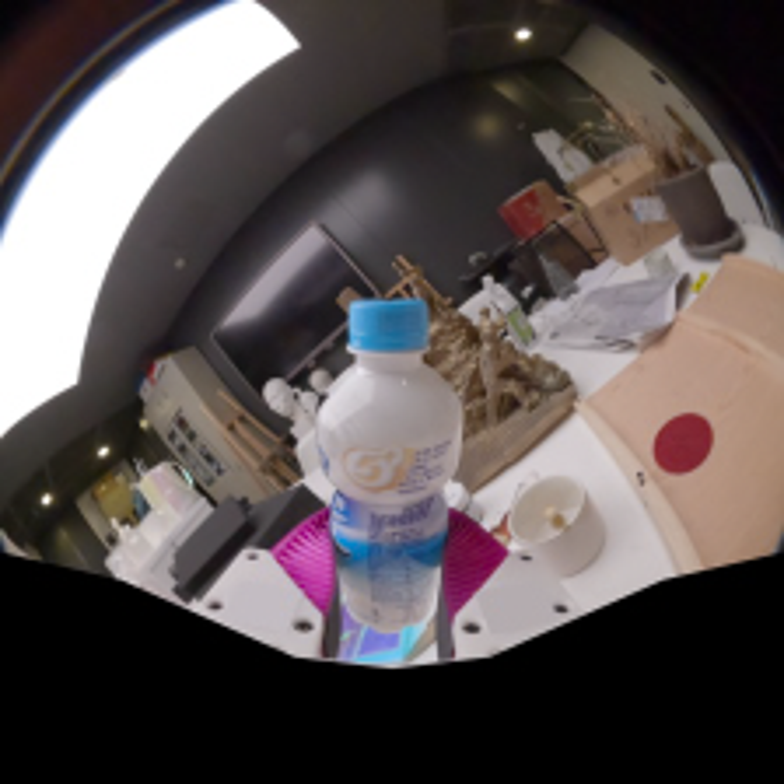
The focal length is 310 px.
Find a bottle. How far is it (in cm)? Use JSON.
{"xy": [390, 428], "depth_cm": 8.5}
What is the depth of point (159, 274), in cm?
211.5
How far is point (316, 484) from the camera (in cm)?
112.2
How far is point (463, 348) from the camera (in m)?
0.604
